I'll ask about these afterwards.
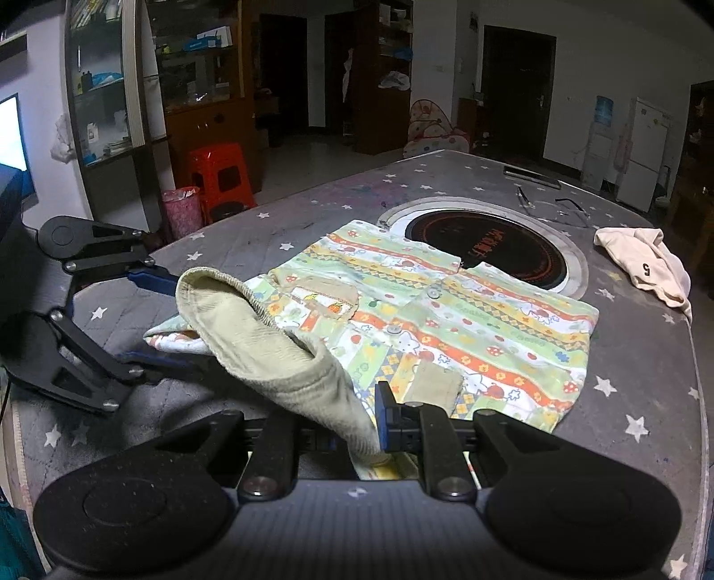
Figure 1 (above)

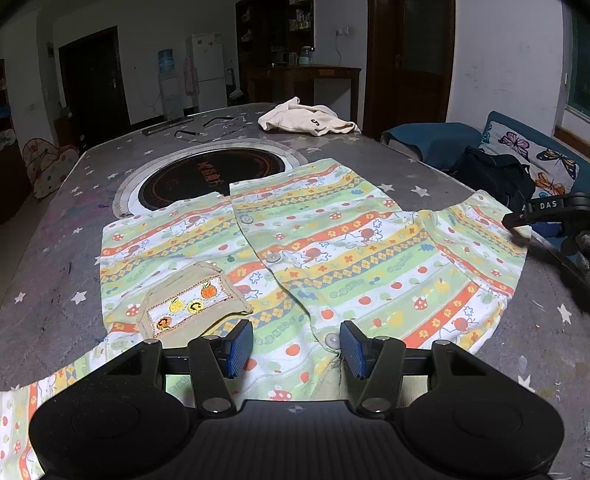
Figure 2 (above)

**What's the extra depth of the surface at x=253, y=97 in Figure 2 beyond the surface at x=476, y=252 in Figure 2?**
217.4 cm

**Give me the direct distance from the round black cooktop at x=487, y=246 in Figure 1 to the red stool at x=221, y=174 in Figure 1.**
187.3 cm

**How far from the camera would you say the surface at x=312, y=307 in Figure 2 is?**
18.8 cm

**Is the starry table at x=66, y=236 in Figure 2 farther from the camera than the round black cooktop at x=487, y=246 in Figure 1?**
Nope

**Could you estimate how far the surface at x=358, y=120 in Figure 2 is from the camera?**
236.9 cm

